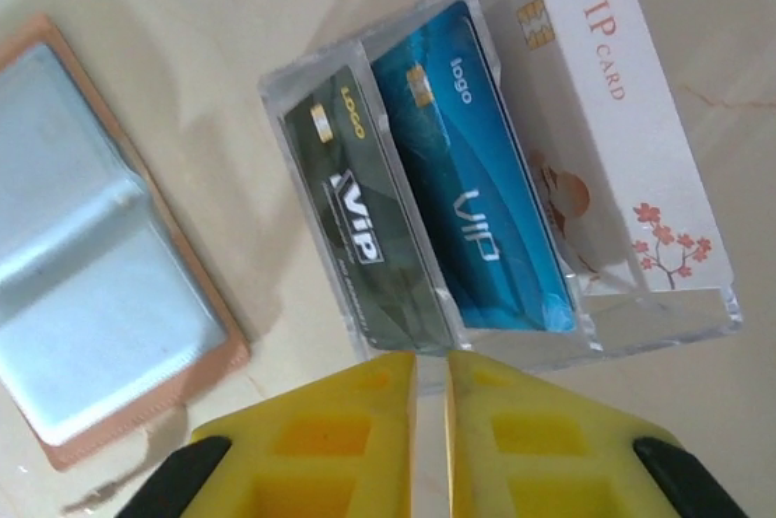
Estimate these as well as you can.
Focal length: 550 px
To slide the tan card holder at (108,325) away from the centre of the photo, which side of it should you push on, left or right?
right

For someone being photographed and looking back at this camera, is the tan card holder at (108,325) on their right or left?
right

